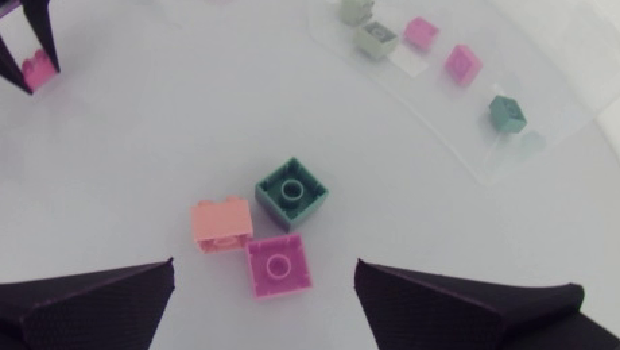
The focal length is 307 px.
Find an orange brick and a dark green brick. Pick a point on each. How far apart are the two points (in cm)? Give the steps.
Orange brick: pixel (220, 221), depth ~ 16.0 cm
Dark green brick: pixel (292, 193), depth ~ 18.9 cm
Offset in the image plane ~ 4.2 cm
Depth offset = 18.9 - 16.0 = 2.9 cm
Distance = sqrt(offset in the image plane**2 + depth offset**2) = sqrt(4.2**2 + 2.9**2) = 5.1 cm
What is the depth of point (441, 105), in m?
0.250
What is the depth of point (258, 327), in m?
0.165
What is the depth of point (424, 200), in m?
0.206
